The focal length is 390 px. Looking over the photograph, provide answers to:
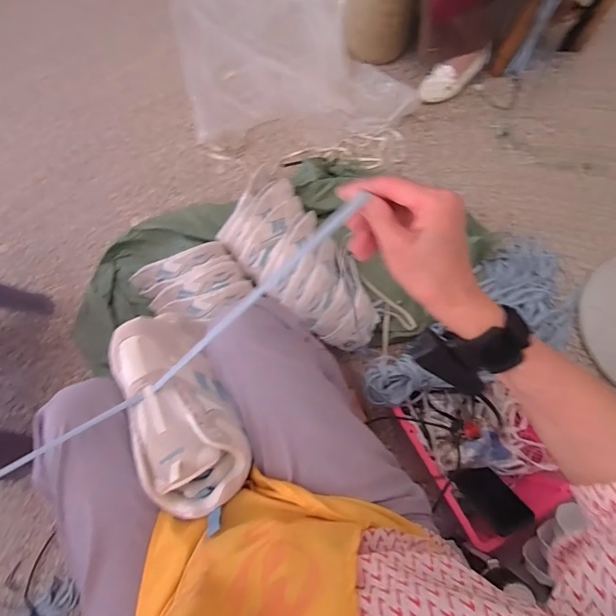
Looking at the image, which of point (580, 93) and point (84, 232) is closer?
point (84, 232)

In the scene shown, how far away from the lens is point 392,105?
3.622 feet

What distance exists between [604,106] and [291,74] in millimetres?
965

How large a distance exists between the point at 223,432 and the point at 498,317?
0.969ft

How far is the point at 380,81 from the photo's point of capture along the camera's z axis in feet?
3.653

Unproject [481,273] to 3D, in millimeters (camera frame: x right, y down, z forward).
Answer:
(438, -87, 978)

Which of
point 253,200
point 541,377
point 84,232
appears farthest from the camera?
point 84,232

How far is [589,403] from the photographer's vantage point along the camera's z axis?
11.76 inches

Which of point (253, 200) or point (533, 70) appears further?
point (533, 70)

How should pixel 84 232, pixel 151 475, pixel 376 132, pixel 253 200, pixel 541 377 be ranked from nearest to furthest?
1. pixel 541 377
2. pixel 151 475
3. pixel 253 200
4. pixel 84 232
5. pixel 376 132

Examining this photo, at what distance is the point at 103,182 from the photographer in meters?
1.086

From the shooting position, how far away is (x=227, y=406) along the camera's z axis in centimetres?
45.3

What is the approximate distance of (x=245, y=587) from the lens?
318 mm

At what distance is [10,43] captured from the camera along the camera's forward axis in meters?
1.289

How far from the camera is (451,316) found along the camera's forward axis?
1.020 ft

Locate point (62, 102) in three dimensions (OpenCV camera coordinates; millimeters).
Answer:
(-766, -643, 1214)

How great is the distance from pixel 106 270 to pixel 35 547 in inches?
23.86

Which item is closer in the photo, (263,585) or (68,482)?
(263,585)

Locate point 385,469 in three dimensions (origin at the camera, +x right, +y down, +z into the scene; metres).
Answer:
(0.089, 0.185, 0.445)

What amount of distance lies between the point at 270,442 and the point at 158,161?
96.0 cm

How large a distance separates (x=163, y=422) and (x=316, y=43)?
4.021ft

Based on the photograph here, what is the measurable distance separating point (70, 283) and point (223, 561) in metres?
0.871

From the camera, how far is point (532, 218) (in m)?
1.048
